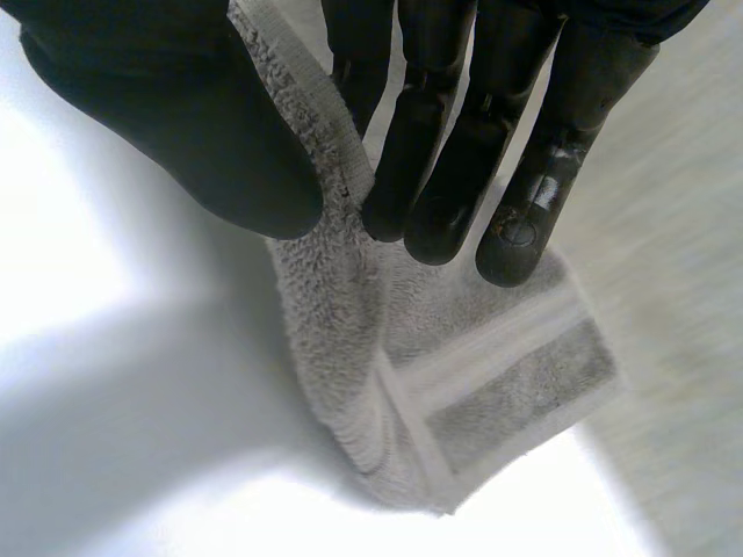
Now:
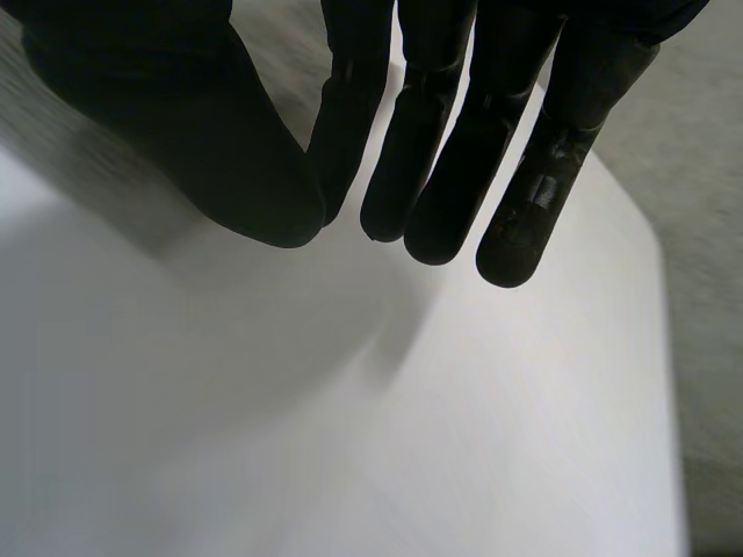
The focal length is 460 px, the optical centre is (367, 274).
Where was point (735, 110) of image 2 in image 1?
out of view
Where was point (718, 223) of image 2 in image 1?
out of view
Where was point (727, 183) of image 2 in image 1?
out of view
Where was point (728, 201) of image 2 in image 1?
out of view
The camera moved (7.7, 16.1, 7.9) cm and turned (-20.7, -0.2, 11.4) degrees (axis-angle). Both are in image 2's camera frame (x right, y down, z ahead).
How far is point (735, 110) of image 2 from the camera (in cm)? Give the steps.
Match in image 1: out of view, so can't triangulate
Depth ≈ 48.3 cm
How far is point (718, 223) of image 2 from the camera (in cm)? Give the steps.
Match in image 1: out of view, so can't triangulate
Depth ≈ 53.9 cm
